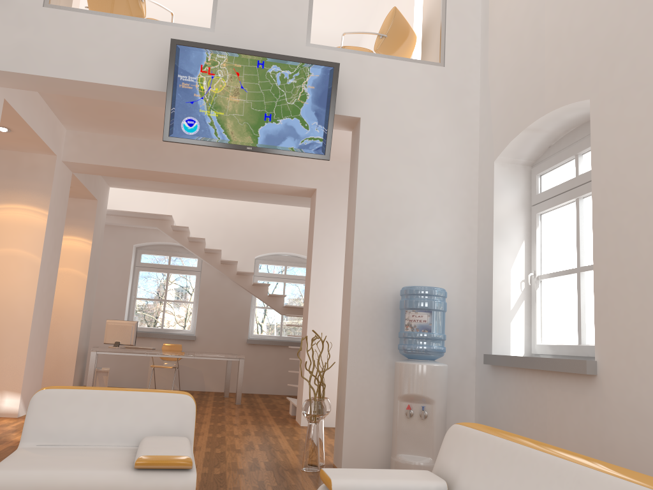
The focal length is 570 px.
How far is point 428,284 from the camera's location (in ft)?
16.0

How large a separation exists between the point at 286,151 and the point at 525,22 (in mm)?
2183

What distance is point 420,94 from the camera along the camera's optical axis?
5.15m

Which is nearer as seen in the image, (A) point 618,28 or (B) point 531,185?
(A) point 618,28

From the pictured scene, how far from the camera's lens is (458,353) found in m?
4.82

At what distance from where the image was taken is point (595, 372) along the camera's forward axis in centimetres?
326

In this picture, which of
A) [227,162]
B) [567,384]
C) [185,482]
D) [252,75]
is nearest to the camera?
[185,482]

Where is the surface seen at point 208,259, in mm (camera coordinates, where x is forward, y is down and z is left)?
(10246, 260, 2132)

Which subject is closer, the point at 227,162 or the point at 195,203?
the point at 227,162

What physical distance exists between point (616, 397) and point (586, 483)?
58.9 inches

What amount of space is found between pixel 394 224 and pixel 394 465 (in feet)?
6.39

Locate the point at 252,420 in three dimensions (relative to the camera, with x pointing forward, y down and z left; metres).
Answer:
(7.07, 2.20, 0.93)

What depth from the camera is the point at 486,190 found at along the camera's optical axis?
16.2 ft

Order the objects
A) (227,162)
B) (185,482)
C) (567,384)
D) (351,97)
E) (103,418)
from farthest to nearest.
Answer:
(227,162), (351,97), (567,384), (103,418), (185,482)

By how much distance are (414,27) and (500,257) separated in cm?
230

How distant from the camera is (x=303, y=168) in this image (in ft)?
24.3

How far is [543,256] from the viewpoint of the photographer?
466cm

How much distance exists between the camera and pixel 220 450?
16.7ft

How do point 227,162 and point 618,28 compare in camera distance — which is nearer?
point 618,28

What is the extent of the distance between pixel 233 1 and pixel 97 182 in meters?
4.80

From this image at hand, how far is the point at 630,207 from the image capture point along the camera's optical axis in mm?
3116

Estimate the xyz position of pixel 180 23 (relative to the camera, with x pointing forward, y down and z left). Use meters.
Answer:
(4.87, -1.90, 1.26)

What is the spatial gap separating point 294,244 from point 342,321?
6.33 meters
